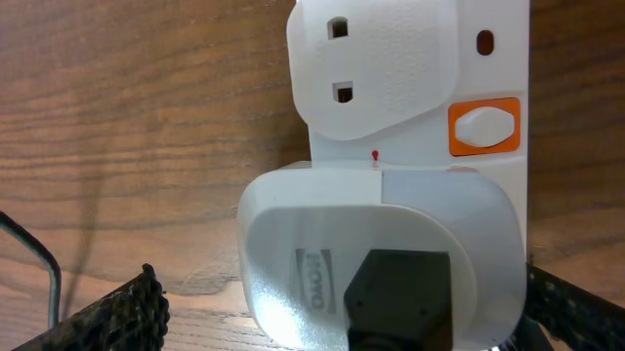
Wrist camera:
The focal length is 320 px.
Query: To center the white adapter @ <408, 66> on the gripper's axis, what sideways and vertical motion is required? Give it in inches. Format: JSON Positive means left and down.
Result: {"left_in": -1.1, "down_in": -2.4}
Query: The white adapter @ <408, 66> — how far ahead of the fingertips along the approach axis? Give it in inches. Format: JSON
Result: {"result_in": 0.8}
